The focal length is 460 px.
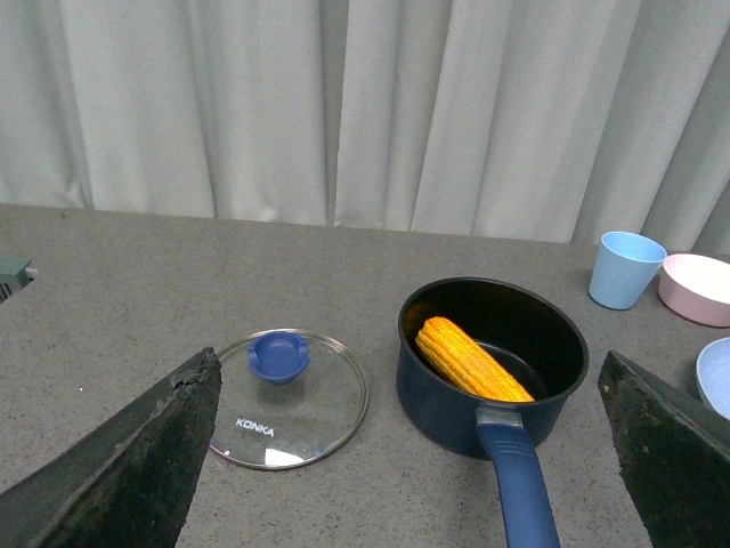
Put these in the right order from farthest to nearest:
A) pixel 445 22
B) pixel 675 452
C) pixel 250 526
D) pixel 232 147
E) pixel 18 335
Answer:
pixel 232 147 > pixel 445 22 > pixel 18 335 > pixel 250 526 > pixel 675 452

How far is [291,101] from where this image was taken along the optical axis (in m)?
0.628

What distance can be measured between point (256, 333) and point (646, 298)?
1.724 feet

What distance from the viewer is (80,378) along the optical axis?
444 millimetres

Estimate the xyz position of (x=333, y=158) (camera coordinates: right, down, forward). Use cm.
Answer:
(-4.6, -18.6, 68.6)

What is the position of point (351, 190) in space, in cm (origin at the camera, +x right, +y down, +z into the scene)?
(-1.9, -13.9, 69.3)

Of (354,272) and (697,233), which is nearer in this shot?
(354,272)

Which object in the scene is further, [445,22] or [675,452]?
[445,22]

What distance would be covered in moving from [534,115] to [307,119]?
31.8 centimetres

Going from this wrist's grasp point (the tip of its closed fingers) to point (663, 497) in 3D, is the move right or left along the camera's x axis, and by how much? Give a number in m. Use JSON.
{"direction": "right", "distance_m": 0.043}

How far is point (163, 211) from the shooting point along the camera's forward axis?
0.740 meters

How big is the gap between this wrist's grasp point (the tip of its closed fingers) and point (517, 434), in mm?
257

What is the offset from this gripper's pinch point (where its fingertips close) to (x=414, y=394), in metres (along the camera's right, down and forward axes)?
(0.034, 0.081, 0.299)

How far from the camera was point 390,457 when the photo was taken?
39.3 cm

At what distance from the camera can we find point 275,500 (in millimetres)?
354

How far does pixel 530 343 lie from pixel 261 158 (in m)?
0.468

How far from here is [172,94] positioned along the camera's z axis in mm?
633

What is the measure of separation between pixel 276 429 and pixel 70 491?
363 millimetres

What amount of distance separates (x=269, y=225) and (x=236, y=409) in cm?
37.5

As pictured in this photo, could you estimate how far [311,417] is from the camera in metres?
0.420

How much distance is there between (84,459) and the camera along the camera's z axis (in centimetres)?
6.6

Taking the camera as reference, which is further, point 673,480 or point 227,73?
point 227,73

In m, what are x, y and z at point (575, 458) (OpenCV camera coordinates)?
(0.188, 0.158, 0.402)

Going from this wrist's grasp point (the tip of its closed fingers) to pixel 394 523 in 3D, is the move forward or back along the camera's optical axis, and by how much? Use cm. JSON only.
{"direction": "forward", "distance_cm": 24.2}

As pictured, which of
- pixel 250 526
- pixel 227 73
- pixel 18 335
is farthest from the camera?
pixel 227 73

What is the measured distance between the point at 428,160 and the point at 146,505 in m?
0.637

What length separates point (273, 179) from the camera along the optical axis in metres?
0.699
